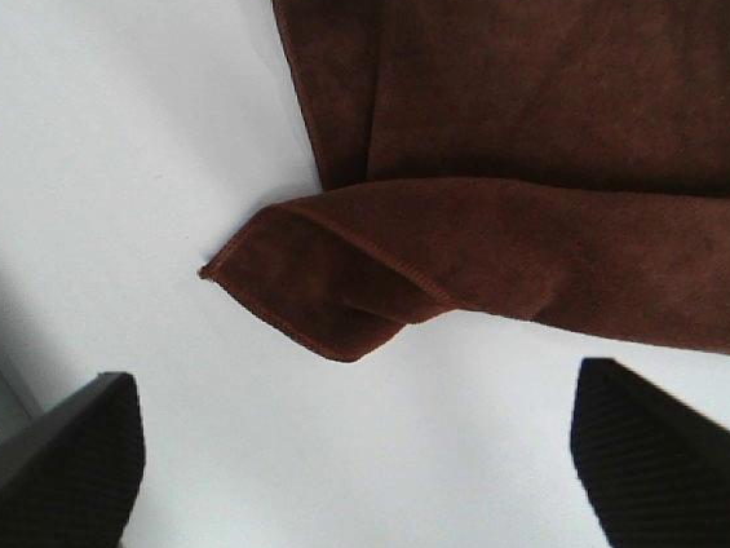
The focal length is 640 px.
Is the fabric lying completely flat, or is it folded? The fabric is partly folded over on itself.
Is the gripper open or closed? The gripper is open, with its two fingers spread apart.
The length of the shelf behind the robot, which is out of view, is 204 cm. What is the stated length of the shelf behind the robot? 204 cm
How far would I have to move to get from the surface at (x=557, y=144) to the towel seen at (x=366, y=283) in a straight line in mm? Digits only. 106
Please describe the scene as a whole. A dark brown cloth with stitched edges lies on a plain white surface, extending beyond the top and right of the view. Two dark gripper fingers are visible at the lower left and lower right corners.
